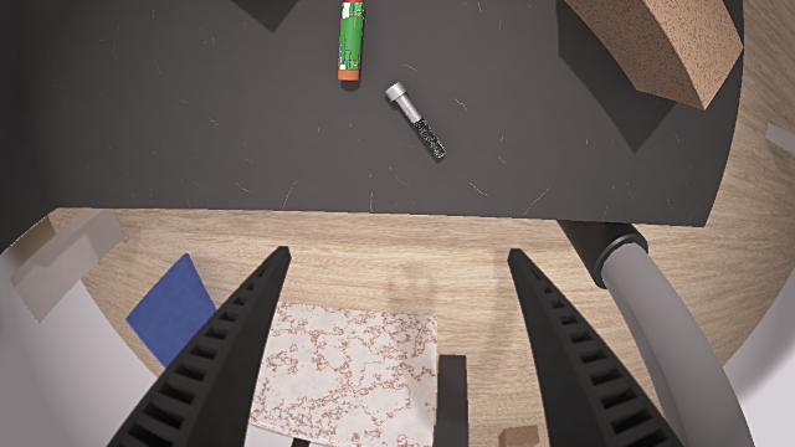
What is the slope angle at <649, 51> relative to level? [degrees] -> 90 deg
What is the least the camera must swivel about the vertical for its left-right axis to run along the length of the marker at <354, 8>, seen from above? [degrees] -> 85 deg
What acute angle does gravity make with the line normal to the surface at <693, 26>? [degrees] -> 0 deg
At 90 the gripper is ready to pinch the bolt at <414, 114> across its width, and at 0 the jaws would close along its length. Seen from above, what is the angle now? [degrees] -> 54 deg
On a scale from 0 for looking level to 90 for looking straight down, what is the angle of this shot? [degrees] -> 59 deg
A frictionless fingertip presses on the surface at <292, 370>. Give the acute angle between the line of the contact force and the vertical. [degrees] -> 90 deg
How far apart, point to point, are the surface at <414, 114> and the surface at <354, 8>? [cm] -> 11 centimetres
